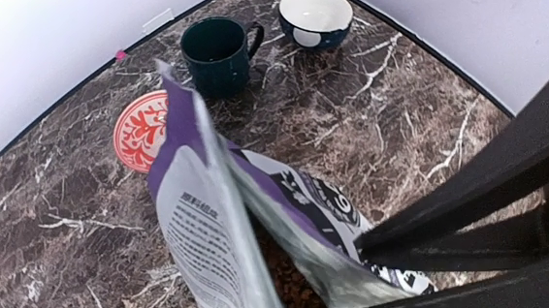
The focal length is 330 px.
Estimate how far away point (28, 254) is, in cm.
37.0
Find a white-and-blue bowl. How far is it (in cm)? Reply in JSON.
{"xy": [315, 15], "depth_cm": 46.4}
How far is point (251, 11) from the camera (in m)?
0.555
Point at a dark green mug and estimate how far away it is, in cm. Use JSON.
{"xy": [220, 75], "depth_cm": 41.8}
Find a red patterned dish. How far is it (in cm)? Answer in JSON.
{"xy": [141, 125], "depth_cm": 41.9}
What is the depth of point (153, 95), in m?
0.407
